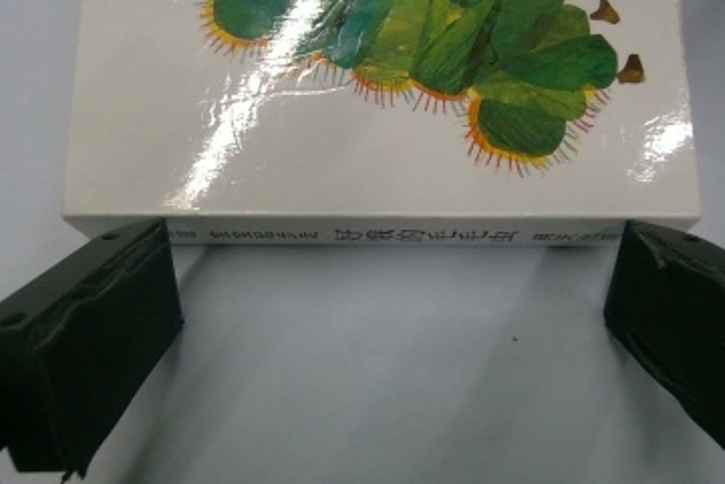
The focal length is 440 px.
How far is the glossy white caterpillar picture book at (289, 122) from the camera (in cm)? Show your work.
Real span ≈ 11.8 cm
Edges: (71, 122), (689, 122)
Apparent span = 689 - 71 = 618 px
Distance = focal length · real span / apparent span = 440 · 11.8 / 618 = 8.4 cm
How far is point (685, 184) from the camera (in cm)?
8.1
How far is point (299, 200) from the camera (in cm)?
8.1
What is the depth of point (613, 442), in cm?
8.5
